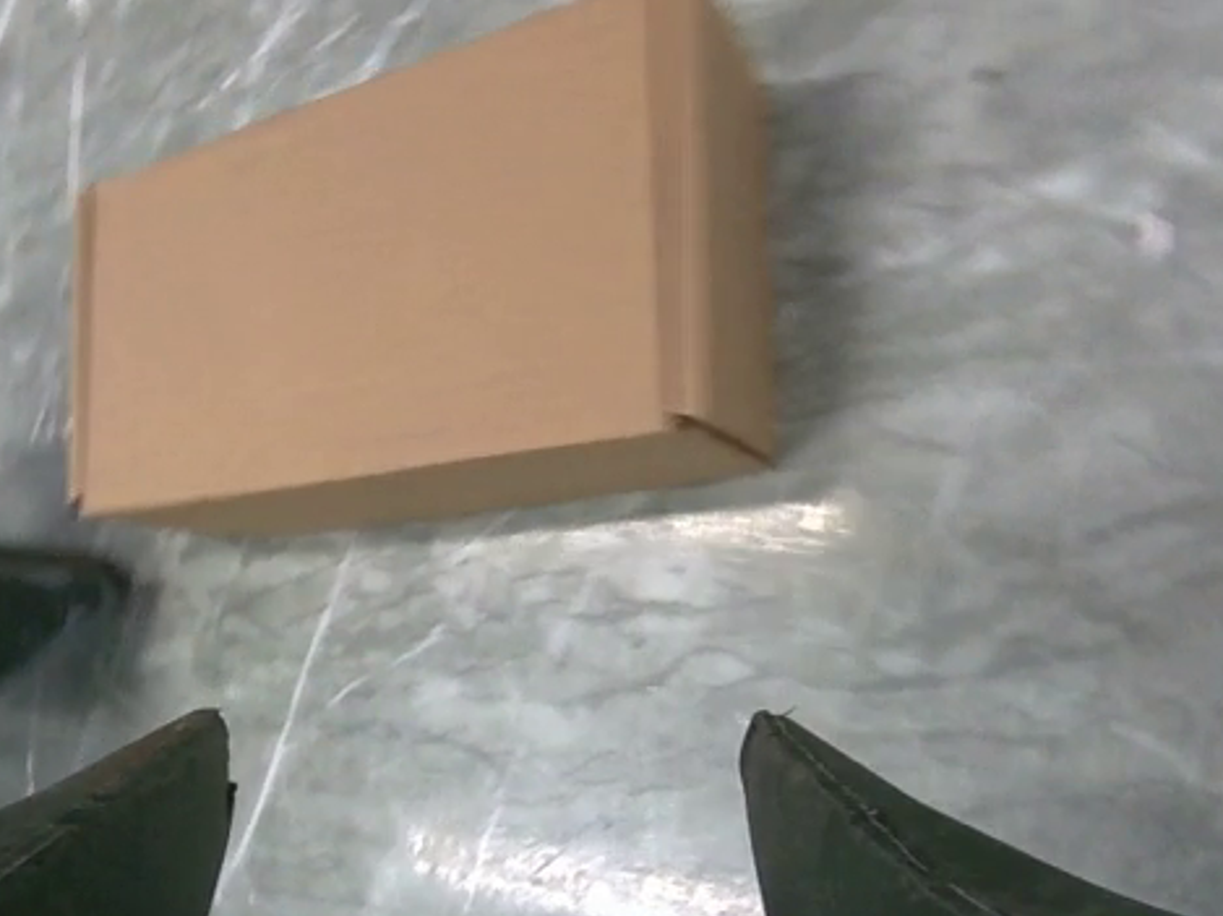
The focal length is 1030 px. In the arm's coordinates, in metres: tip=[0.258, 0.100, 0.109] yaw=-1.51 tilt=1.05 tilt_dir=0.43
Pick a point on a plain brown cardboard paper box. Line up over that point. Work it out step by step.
Plain brown cardboard paper box: at (457, 288)
Spot straight below the gripper: (743, 715)
Offset right in the image ≈ -0.039 m
Offset up in the image ≈ 0.090 m
Image right, in the arm's axes = (cos(yaw), sin(yaw)) = (cos(-1.51), sin(-1.51)) = (0.061, -0.998)
Image up, in the arm's axes = (-sin(yaw), cos(yaw)) = (0.998, 0.061)
Move = offset right × image right + offset up × image up = -0.039 × (0.061, -0.998) + 0.090 × (0.998, 0.061) = (0.087, 0.044) m
New position = tip + move = (0.258, 0.100) + (0.087, 0.044) = (0.345, 0.144) m
Length of the move = √(0.087² + 0.044²) = 0.097 m
Lined up before the move (within 0.02 m)? 0.097 ≥ 0.02, so no
